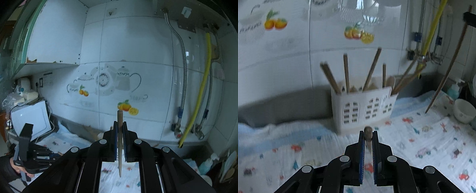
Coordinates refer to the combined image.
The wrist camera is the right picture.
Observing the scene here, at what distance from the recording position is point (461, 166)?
0.711 feet

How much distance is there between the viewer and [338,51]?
340 mm

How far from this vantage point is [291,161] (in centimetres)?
25.4

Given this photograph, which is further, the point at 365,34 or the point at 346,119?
the point at 365,34

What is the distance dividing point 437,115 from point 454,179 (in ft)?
0.973

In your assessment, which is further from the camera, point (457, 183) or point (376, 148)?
point (457, 183)

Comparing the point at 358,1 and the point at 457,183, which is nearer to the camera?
the point at 457,183

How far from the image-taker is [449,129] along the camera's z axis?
1.173ft

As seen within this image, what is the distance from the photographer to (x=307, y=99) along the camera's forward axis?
34.7cm

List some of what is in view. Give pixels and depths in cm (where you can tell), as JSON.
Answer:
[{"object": "single wooden chopstick", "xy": [368, 134], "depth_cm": 11.7}, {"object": "patterned cloth", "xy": [438, 144], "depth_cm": 30.5}, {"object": "white utensil holder", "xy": [361, 108], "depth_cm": 31.4}, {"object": "white bowl", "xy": [464, 111]}]

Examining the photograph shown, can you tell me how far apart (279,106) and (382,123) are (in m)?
0.334

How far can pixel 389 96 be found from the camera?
33.6 cm

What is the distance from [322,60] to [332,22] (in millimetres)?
112

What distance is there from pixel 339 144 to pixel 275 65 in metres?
0.282

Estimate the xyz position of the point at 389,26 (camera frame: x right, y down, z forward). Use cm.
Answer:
(10.5, -24.2, 36.1)

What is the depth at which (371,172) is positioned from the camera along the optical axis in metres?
0.245

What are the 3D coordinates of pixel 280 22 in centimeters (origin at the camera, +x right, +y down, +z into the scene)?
(-19.9, -18.9, 22.7)

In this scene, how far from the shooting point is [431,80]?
581 millimetres
